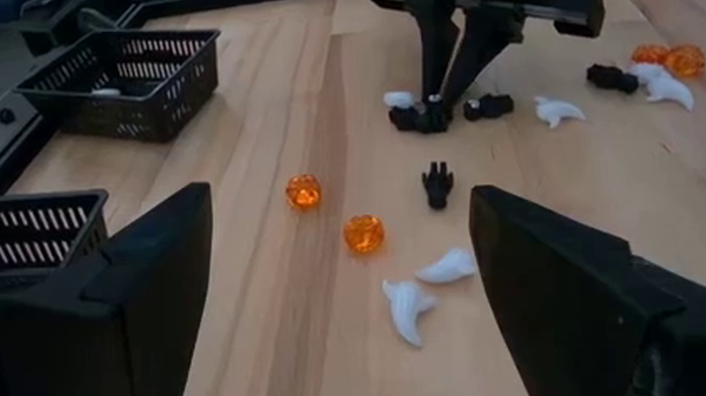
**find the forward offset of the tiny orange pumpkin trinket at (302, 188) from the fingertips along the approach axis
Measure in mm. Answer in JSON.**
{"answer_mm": 216}

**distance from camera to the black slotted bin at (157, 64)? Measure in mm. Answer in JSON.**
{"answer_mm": 516}

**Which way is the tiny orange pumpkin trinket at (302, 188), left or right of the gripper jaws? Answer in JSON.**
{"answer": "left"}

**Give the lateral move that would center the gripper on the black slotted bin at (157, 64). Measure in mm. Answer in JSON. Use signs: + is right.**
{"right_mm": -166}

